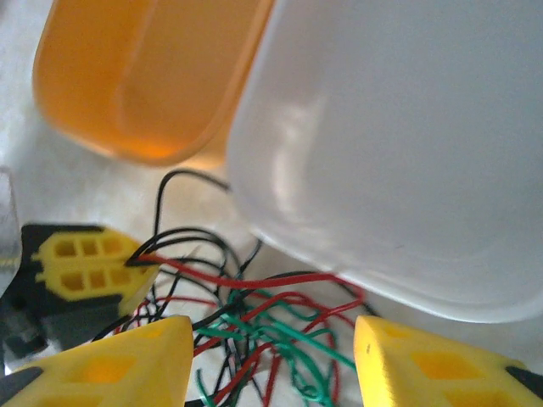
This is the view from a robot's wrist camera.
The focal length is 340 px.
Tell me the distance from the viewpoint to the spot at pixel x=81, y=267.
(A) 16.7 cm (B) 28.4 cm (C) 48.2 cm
A
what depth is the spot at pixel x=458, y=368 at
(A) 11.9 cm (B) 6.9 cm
B
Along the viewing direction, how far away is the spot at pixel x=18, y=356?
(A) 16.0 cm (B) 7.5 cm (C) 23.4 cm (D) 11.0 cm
A
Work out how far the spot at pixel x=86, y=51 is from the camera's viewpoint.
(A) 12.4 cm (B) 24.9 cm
B
